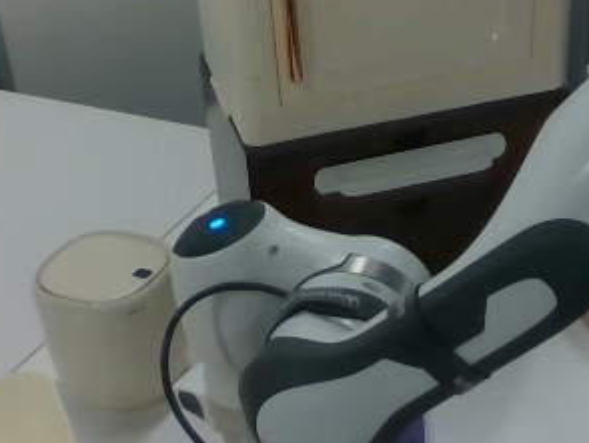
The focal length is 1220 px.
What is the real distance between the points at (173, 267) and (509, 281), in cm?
25.7
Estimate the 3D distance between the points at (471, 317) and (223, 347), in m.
0.215
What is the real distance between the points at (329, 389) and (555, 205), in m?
0.171
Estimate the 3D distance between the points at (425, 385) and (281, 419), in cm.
9.0
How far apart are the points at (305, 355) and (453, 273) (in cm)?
10.5
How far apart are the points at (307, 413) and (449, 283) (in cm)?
11.8
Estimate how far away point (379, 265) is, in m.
0.796
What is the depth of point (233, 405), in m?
0.857
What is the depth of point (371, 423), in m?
0.716
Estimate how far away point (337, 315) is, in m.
0.753
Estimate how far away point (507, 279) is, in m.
0.656
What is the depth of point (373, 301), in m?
0.769
